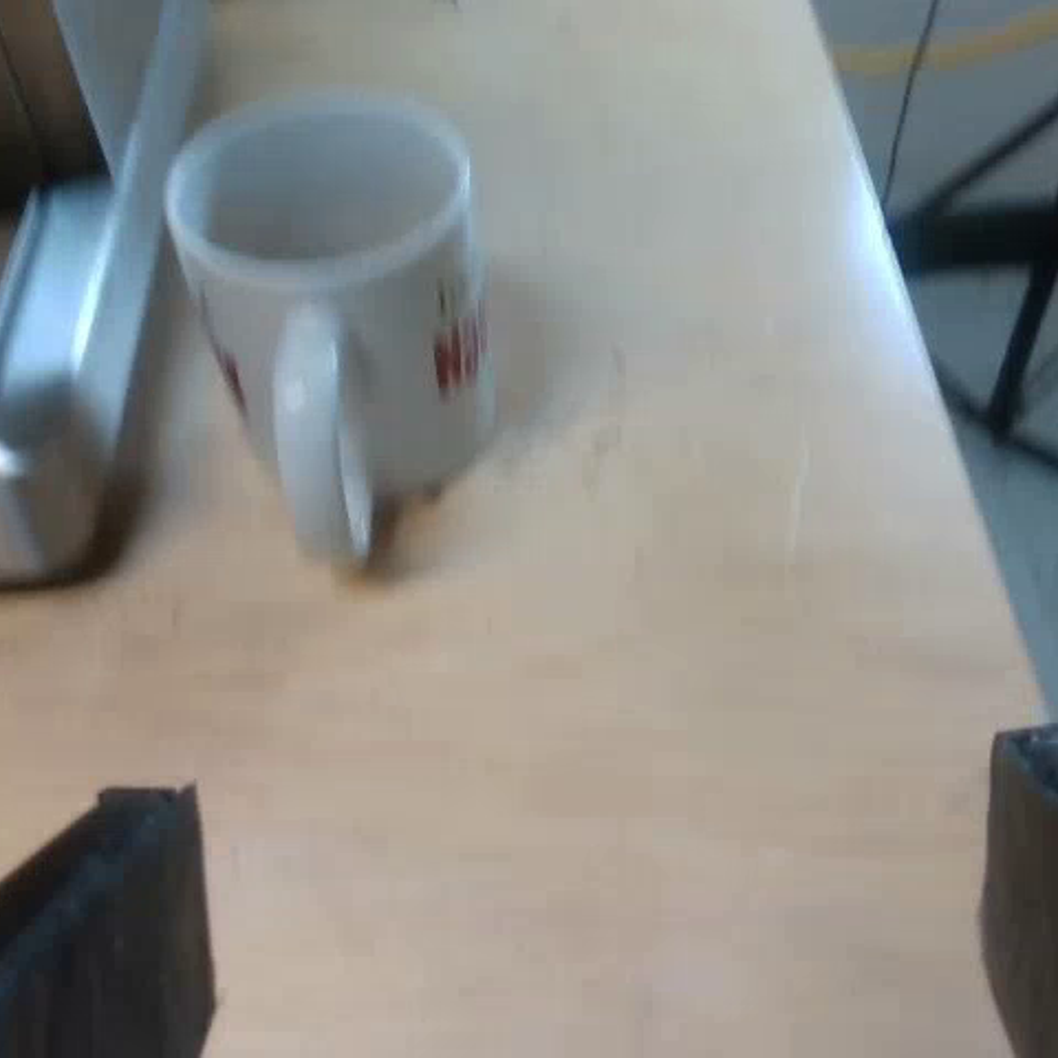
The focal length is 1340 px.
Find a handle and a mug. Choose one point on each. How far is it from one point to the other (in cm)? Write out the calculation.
Handle: pixel (318, 428), depth ~ 33.9 cm
Mug: pixel (318, 210), depth ~ 42.0 cm
Gap in the image plane ~ 7.7 cm
Depth gap = 42.0 - 33.9 = 8.1 cm
Straight-line distance = sqrt(gap in the image plane**2 + depth gap**2) = sqrt(7.7**2 + 8.1**2) = 11.2 cm
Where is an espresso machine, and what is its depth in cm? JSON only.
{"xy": [14, 126], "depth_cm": 42.5}
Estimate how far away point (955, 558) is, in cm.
40.5
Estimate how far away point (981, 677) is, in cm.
37.6
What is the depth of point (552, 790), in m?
0.356
